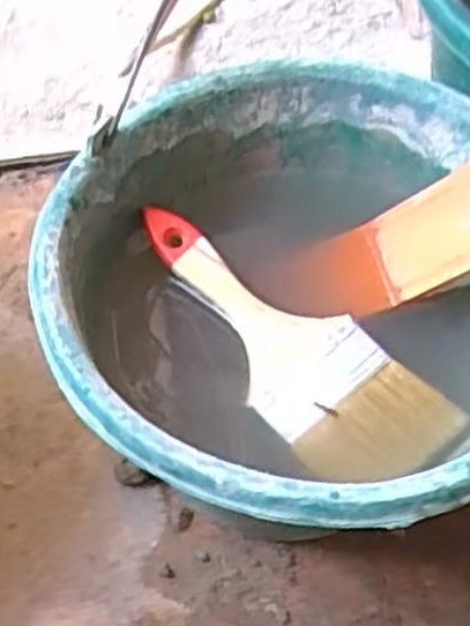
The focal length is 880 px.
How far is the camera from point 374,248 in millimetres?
516

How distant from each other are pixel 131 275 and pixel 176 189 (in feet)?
0.19

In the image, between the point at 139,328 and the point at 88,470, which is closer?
the point at 139,328

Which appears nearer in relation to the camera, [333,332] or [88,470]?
[333,332]

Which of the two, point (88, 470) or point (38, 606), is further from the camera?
point (88, 470)

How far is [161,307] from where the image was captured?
0.48 metres

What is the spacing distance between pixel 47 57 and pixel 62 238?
39.3cm

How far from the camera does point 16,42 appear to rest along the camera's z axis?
763mm

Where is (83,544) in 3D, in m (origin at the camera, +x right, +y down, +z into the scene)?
(-0.092, 0.141, 0.516)

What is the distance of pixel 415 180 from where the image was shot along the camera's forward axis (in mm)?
531

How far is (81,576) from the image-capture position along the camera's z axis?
50.6 centimetres

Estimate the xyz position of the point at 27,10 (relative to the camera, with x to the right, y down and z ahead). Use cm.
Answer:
(-18.5, -26.5, 79.6)

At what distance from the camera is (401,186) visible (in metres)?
0.54

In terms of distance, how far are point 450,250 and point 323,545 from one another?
0.620 ft

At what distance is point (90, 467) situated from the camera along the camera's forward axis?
0.55 meters

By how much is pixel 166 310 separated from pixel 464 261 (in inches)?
6.11

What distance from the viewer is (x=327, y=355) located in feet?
1.53

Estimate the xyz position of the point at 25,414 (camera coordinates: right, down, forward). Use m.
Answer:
(-0.139, 0.067, 0.571)

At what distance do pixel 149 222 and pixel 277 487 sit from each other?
193 millimetres

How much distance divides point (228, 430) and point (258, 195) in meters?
0.16

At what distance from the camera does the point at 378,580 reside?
514 millimetres
